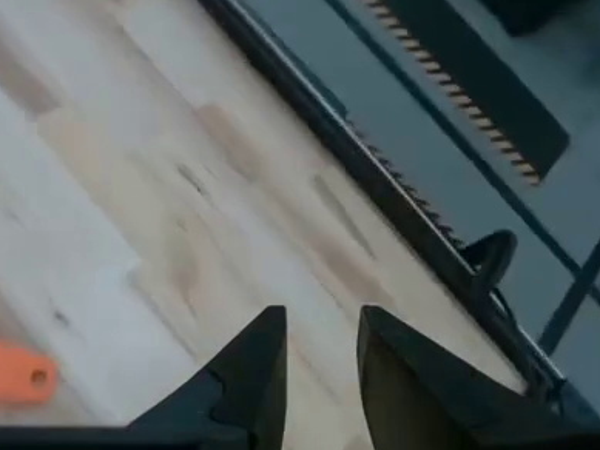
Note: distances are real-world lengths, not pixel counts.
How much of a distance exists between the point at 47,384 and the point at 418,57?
219.0 cm

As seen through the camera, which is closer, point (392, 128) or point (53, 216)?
point (53, 216)

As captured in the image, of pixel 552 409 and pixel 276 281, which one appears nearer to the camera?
pixel 276 281

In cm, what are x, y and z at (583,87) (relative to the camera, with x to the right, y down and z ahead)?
(153.5, -74.7, 277.0)

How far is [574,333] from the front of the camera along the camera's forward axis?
1940 mm

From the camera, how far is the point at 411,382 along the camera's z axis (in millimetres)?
73

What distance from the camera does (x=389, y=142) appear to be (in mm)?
1911

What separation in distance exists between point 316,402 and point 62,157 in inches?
11.15

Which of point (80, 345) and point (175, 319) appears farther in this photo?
point (175, 319)

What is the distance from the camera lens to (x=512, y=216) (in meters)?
2.046

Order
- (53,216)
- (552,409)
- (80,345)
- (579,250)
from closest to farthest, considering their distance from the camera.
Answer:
1. (80,345)
2. (53,216)
3. (552,409)
4. (579,250)

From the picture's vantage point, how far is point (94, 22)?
45.9cm

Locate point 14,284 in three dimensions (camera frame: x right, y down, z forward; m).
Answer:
(-0.199, 0.041, 0.334)

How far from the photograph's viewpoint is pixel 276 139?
1.618 ft

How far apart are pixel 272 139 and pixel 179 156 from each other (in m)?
0.099

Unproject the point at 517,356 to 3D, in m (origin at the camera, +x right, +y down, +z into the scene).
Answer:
(0.217, 0.132, 0.499)

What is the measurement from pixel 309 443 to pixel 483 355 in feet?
0.699

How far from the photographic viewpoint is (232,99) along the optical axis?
49.0 cm

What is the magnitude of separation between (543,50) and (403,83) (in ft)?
3.777

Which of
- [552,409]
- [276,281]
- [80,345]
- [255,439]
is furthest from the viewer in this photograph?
[552,409]

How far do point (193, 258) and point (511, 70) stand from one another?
2.505 meters

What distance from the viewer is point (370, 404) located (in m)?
0.093

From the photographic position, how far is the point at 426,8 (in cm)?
240.4
